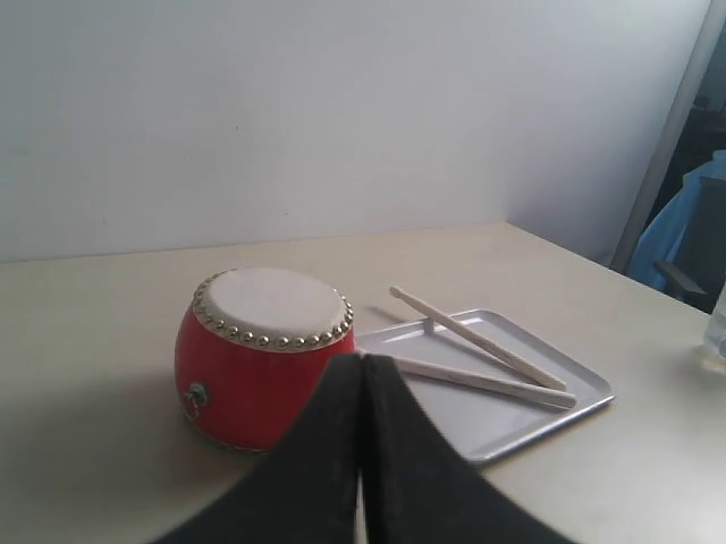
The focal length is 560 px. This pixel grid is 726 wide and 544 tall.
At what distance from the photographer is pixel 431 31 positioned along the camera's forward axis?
0.82 meters

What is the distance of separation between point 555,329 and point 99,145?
1.890ft

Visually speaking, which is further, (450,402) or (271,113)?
(271,113)

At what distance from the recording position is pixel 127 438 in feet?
1.30

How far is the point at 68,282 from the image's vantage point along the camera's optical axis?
589 millimetres

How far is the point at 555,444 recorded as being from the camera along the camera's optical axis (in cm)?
48.1

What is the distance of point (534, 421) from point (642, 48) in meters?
0.98

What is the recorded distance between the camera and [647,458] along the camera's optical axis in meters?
0.49

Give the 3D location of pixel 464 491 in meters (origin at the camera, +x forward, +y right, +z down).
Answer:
(0.070, 0.013, 0.030)

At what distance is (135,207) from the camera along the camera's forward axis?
66.3 cm

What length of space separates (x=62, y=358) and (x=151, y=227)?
24.7 centimetres

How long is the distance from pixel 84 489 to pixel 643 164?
1398 mm

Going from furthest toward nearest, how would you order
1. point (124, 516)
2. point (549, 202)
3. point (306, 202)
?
point (549, 202), point (306, 202), point (124, 516)

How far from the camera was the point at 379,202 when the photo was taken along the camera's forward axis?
898mm

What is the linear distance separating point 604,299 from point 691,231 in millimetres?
900

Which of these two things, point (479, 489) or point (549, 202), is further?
point (549, 202)

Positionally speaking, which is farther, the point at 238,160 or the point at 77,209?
the point at 238,160

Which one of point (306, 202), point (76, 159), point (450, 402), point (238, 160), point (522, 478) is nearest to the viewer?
point (522, 478)

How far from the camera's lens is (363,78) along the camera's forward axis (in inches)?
30.75

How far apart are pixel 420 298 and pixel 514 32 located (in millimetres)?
503

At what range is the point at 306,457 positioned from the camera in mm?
77

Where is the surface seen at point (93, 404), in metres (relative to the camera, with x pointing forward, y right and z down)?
(0.424, -0.201, 0.118)

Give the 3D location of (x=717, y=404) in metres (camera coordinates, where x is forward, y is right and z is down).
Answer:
(0.598, 0.378, 0.167)
